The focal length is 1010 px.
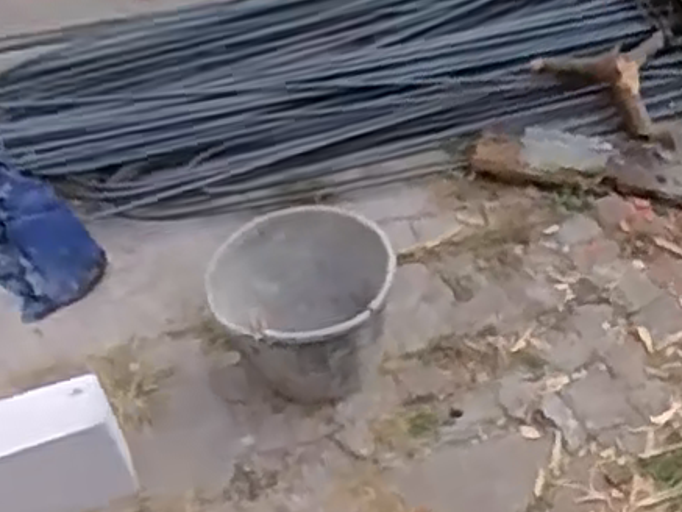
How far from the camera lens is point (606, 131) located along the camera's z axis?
2004 mm

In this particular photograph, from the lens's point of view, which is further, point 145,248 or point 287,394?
point 145,248

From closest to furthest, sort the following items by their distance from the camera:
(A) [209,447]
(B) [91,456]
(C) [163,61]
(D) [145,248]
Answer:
(B) [91,456], (A) [209,447], (D) [145,248], (C) [163,61]

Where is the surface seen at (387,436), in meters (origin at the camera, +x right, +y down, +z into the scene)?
(0.074, 0.285, 1.596)

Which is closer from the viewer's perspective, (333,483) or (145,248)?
(333,483)

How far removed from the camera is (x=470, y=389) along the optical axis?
1645mm

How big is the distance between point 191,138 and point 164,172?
9.4cm

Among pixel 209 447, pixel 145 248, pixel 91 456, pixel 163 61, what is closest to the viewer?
pixel 91 456

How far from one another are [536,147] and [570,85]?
0.599 ft

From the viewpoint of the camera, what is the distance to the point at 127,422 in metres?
1.702

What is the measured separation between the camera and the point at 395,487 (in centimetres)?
154.4

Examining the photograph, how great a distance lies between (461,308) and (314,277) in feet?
0.862

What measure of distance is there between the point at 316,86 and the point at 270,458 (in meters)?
0.841

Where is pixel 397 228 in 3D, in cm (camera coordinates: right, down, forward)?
(10.7, -5.1, 191.9)

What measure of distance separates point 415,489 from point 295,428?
0.223 m

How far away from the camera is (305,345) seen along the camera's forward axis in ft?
5.049

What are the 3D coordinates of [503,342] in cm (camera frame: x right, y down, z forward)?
(27.7, 14.8, 170.6)

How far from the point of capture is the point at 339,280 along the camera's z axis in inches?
68.03

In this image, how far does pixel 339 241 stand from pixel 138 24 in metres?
0.833

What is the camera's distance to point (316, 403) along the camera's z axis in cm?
164.4

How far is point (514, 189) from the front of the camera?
1.942 meters

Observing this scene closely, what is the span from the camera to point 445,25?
2.249 m

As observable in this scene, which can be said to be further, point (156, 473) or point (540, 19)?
point (540, 19)
